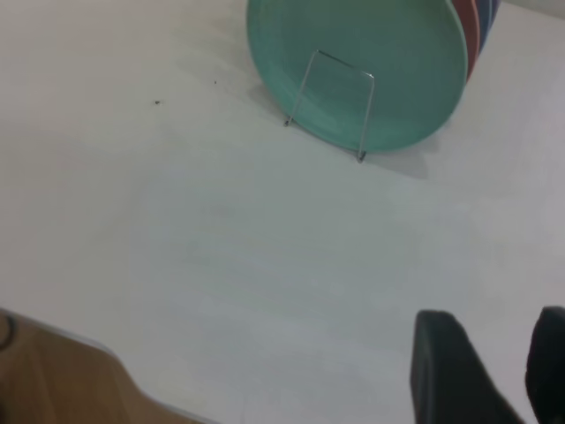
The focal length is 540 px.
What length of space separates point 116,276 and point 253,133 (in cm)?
19.4

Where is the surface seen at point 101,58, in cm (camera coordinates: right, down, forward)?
(-18.5, -16.6, 56.8)

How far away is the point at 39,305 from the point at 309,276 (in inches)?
8.66

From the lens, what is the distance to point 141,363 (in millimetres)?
414

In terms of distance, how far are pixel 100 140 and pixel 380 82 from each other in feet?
0.905

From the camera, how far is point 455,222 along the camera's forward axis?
50.8cm

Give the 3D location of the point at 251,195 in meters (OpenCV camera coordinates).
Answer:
(-0.025, -0.020, 0.501)

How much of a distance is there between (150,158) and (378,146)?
223mm

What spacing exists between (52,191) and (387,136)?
31.9 cm

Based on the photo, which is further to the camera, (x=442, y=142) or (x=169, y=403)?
(x=442, y=142)

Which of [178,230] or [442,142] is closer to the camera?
[178,230]

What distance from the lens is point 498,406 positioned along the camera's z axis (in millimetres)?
83

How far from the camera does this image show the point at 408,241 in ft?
1.616

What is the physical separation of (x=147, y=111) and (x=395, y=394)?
35.0cm

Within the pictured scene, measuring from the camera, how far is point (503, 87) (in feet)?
1.988

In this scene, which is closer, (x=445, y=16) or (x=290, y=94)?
(x=445, y=16)

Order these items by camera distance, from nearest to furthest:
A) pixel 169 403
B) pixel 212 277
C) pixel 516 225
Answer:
pixel 169 403, pixel 212 277, pixel 516 225

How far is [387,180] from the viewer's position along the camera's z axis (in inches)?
20.68

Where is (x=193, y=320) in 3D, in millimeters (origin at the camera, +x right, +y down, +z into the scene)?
(-68, 84, 435)

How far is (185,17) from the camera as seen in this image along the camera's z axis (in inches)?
24.09

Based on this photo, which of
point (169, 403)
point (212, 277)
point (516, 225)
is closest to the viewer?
point (169, 403)

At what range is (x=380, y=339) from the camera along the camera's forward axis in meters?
0.442

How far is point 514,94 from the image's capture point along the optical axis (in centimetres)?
60.1
